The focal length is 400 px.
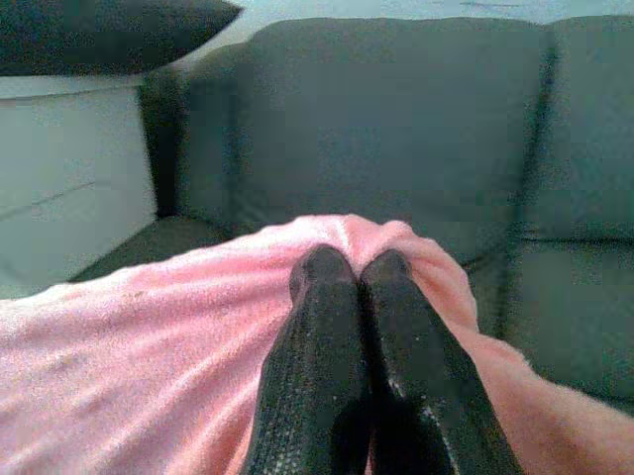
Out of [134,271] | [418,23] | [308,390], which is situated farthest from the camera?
[418,23]

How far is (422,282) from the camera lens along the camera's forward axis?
0.115 m

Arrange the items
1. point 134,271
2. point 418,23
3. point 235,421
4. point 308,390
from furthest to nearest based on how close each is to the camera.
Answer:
point 418,23
point 134,271
point 235,421
point 308,390

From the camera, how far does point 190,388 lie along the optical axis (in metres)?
0.097

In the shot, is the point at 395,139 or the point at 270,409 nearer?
the point at 270,409

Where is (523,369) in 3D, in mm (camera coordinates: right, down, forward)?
(49, 32, 97)

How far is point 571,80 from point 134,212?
761 millimetres

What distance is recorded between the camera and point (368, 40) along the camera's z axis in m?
0.626

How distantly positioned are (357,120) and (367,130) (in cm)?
2.2

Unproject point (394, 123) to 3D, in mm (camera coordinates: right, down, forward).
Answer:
(116, -172, 618)

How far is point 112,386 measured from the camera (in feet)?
0.340

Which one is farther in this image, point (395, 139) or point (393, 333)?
point (395, 139)

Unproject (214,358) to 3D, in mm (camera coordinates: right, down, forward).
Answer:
(-26, 31, 101)

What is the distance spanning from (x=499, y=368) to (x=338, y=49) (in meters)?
0.631

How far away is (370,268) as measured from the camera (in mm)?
92

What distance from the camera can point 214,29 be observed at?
686 mm

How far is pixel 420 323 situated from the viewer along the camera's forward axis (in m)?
0.068

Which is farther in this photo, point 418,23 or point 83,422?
point 418,23

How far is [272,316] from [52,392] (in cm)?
6.0

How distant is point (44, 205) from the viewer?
1.815ft

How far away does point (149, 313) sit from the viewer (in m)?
0.111

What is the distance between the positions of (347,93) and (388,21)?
0.131 meters
